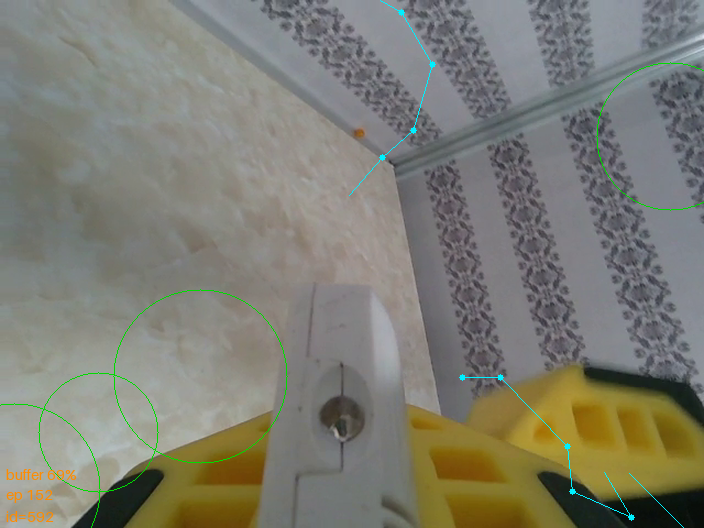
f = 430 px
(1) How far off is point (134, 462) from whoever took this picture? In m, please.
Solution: Measured from the camera, point (134, 462) is 0.282 m away.
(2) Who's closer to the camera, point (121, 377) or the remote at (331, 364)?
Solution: Checking point (121, 377) against the remote at (331, 364), the one with less depth is the remote at (331, 364).
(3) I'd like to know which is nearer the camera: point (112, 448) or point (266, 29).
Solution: In the depth comparison of point (112, 448) and point (266, 29), the closer one is point (112, 448).
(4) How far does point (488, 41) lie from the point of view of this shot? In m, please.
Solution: The camera depth at point (488, 41) is 0.620 m.
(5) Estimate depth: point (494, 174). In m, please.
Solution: Along the camera's viewing axis, point (494, 174) is 0.823 m out.
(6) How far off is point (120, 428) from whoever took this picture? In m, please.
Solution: From the viewpoint of this photo, point (120, 428) is 0.280 m away.
